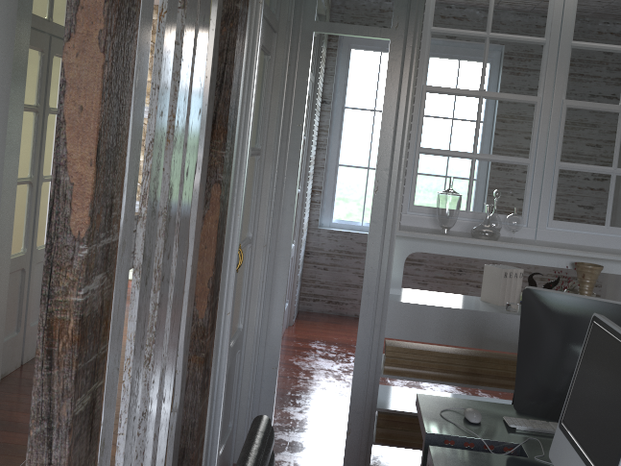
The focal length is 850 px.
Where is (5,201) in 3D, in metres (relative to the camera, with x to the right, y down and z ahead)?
(-1.65, -0.17, 4.59)

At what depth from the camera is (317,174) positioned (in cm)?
795

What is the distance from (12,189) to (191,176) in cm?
268

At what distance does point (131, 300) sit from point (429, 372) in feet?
8.59

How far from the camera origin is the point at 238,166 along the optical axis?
9.48 ft

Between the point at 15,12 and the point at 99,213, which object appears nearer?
the point at 99,213

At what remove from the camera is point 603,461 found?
6.44ft

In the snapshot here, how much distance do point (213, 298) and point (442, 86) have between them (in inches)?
87.8

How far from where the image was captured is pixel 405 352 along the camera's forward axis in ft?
14.0

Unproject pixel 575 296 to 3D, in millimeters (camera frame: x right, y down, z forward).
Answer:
(806, 192, 2592)

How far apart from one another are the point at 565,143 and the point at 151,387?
303cm

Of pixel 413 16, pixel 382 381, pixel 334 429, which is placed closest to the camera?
pixel 413 16

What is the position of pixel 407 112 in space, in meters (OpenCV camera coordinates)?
(0.47, -0.59, 4.13)

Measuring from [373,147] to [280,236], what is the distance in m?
3.98

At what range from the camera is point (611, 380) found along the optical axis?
2.05 m

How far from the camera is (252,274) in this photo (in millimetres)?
4084

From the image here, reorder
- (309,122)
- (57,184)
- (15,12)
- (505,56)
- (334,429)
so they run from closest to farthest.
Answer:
(57,184) → (15,12) → (505,56) → (334,429) → (309,122)

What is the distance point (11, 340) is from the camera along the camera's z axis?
5199 millimetres

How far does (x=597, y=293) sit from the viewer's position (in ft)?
26.0

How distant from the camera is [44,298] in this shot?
1.34 meters

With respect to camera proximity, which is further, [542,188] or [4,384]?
[4,384]

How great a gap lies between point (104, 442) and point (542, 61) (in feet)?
11.2

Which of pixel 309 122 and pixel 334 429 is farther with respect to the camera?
pixel 309 122
